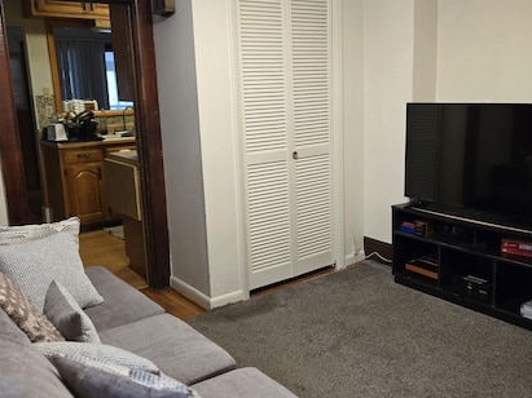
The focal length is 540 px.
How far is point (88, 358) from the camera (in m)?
1.38
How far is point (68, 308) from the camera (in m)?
1.81
